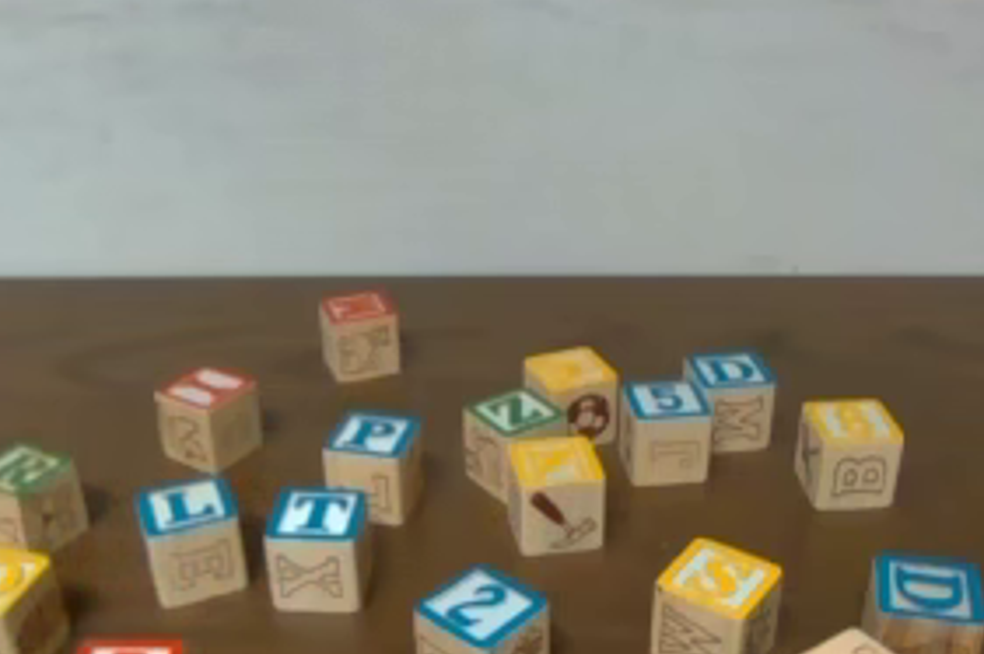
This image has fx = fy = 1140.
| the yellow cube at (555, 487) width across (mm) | 33 |
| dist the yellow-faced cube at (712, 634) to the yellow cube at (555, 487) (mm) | 83 |
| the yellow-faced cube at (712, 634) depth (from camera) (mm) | 341 |
